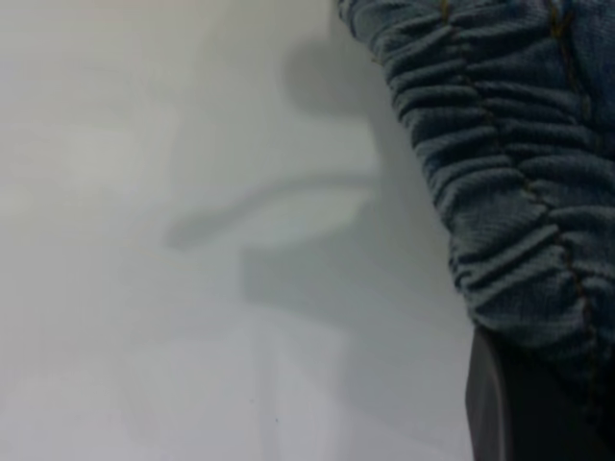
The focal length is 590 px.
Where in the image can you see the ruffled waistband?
[509,172]

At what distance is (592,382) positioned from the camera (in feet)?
0.341

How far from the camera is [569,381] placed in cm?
10.6

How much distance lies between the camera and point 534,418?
0.302 feet

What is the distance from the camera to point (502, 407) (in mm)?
98

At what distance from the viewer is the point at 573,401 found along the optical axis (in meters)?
0.103

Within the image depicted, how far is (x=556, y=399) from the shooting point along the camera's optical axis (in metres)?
0.100

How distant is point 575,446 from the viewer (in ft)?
0.280

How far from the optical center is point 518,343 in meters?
0.120

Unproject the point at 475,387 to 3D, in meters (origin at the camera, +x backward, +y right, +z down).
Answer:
(-0.125, 0.034, 0.032)
